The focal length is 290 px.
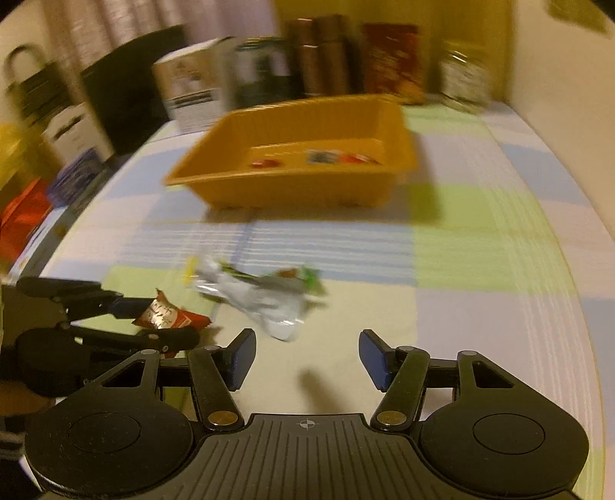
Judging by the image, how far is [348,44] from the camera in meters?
0.40

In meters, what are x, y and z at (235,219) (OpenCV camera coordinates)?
(-0.084, -0.053, 0.322)

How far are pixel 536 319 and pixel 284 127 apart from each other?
40.8 cm

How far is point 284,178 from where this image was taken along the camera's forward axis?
0.27 meters

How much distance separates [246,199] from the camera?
0.32 metres

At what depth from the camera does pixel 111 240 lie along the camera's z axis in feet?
1.12

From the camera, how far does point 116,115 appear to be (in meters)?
0.69

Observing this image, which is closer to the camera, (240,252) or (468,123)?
(240,252)

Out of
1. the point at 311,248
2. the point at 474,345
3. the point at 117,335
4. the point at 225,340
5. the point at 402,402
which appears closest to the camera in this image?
the point at 402,402

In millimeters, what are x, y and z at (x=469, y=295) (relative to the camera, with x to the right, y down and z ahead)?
(133, 24, 209)

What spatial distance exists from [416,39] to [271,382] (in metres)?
0.54

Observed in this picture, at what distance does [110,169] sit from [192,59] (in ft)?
2.09

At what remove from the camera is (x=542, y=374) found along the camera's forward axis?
0.495 feet

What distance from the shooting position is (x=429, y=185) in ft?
1.00

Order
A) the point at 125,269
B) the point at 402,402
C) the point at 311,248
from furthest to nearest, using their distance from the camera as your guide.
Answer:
the point at 125,269
the point at 311,248
the point at 402,402

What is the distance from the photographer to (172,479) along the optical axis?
36 mm

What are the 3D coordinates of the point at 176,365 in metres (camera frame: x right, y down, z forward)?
(-0.042, 0.031, 0.080)

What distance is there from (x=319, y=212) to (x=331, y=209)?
0.043 ft

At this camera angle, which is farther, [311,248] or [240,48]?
[240,48]

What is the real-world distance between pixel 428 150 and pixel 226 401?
39.7 cm

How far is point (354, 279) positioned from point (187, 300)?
6.15 inches

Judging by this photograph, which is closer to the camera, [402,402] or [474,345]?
[402,402]

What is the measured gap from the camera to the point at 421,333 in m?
0.20
